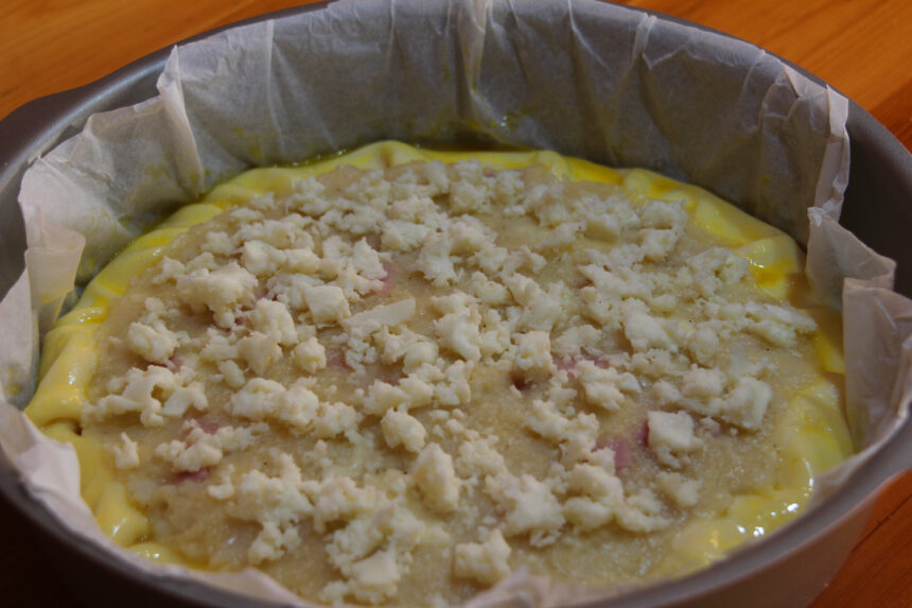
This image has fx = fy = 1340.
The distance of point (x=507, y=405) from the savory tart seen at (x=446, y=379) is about 0.7 inches.
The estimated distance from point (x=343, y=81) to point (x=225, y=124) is 1.7 inches.
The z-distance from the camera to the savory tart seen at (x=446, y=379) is 15.1 inches.
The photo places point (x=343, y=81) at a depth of 18.6 inches.
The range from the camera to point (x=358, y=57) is 18.5 inches.
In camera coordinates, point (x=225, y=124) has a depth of 18.3 inches.
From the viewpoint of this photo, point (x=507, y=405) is 15.0 inches away.
